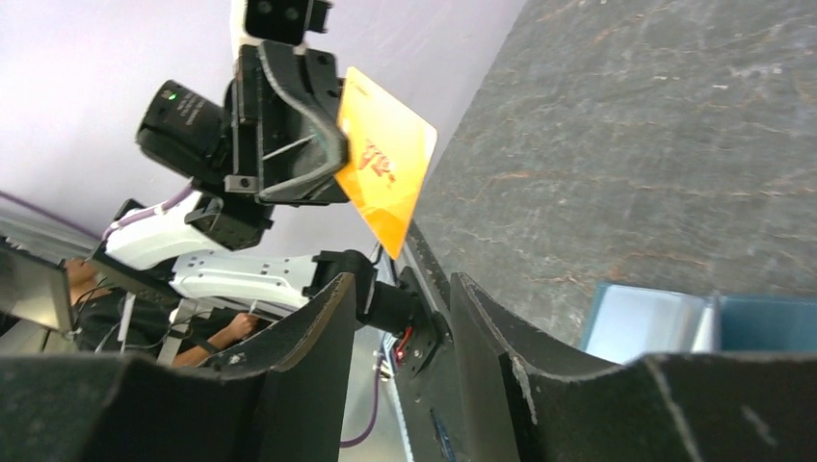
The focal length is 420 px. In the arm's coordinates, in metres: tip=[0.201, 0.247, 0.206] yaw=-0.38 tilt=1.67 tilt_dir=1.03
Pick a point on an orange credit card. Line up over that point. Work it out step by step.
Orange credit card: pixel (392, 139)
Going straight down, the gripper lands at: (724, 416)
Error right in the image ~ 0.025 m (measured parallel to the ground, though from here the point appears left of the landing spot)
Error up in the image ~ 0.046 m
Image right, in the arm's axes = (cos(yaw), sin(yaw)) = (cos(-0.38), sin(-0.38)) = (0.929, -0.371)
Image up, in the arm's axes = (-sin(yaw), cos(yaw)) = (0.371, 0.929)
Move = error right * image right + error up * image up = 0.025 * (0.929, -0.371) + 0.046 * (0.371, 0.929) = (0.040, 0.033) m
New position = tip + move = (0.201, 0.247) + (0.040, 0.033) = (0.241, 0.280) m
Distance to move = sqrt(0.040**2 + 0.033**2) = 0.052 m
Lined up before moving (within 0.02 m)? 0.052 >= 0.02, so no
